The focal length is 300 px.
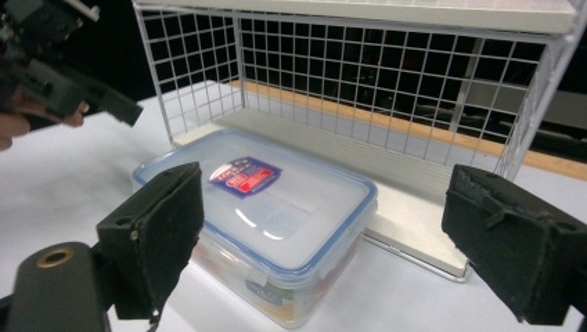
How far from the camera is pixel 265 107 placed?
0.55 meters

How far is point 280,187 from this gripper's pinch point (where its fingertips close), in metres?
0.13

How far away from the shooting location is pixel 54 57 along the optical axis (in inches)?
10.81

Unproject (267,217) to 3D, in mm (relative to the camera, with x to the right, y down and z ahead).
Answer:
(-18, 37, 212)

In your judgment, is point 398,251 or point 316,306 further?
point 398,251

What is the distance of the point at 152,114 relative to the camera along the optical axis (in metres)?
0.55

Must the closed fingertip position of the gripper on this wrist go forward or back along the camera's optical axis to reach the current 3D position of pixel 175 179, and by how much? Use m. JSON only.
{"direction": "back", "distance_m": 0.039}

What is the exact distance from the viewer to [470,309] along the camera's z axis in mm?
227

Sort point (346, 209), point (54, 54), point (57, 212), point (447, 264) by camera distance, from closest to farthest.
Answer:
1. point (346, 209)
2. point (447, 264)
3. point (54, 54)
4. point (57, 212)

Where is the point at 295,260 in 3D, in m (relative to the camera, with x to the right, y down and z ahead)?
(0.002, 0.057, 0.181)

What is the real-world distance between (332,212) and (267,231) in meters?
0.05

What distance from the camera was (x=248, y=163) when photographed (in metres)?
0.27

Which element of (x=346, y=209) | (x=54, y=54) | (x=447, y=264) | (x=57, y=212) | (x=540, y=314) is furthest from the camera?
(x=57, y=212)

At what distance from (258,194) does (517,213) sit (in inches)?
7.35

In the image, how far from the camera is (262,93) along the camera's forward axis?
0.61 metres

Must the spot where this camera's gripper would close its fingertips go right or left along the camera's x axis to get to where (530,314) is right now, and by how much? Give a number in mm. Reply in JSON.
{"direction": "right", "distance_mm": 42}

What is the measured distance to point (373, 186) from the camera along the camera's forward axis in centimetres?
24.2

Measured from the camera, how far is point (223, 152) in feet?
0.96

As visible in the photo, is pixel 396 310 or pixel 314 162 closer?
pixel 396 310

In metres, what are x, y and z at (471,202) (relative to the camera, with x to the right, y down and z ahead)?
(0.045, 0.009, 0.075)

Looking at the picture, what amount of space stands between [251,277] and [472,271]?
7.40 inches

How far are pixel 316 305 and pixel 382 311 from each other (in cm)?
5.1

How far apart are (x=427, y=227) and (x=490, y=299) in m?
0.07

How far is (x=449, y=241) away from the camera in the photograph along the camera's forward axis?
0.871 ft

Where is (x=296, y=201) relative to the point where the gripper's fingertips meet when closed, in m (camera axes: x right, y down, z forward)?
(-0.006, 0.020, 0.116)

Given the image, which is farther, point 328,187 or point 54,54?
point 54,54

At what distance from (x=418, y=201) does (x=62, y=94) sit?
0.32 metres
